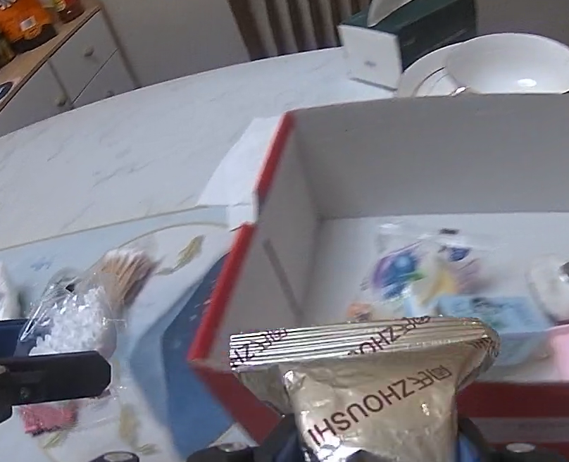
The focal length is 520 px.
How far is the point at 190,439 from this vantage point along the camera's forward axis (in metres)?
0.321

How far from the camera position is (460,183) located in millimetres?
353

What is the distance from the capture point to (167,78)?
1.333 m

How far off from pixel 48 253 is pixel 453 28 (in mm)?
493

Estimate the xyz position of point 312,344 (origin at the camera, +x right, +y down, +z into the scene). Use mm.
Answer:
(7, 28, 129)

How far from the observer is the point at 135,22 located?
121.6 cm

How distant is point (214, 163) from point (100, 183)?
15.1 cm

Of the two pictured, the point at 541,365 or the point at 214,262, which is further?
the point at 214,262

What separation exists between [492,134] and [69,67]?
3.324ft

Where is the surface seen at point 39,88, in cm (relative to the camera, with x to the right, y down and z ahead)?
(-50.9, -30.0, 96.6)

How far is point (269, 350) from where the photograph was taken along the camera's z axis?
0.131 m

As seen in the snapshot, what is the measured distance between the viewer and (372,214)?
39.0 centimetres

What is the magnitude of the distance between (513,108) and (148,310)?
1.021 feet

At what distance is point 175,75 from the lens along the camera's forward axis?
1.325 meters

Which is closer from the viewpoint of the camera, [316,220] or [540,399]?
[540,399]

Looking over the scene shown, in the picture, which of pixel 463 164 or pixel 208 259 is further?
pixel 208 259

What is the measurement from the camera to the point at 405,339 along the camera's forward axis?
0.406ft

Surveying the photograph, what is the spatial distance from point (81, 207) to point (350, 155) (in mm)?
344

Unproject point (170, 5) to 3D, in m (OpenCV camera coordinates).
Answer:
(-0.294, -0.549, 1.178)

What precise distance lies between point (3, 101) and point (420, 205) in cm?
84.5

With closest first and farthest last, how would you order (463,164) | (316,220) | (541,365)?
(541,365), (463,164), (316,220)

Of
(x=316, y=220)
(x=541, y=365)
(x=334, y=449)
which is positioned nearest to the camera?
(x=334, y=449)

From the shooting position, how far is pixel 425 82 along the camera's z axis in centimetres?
46.3
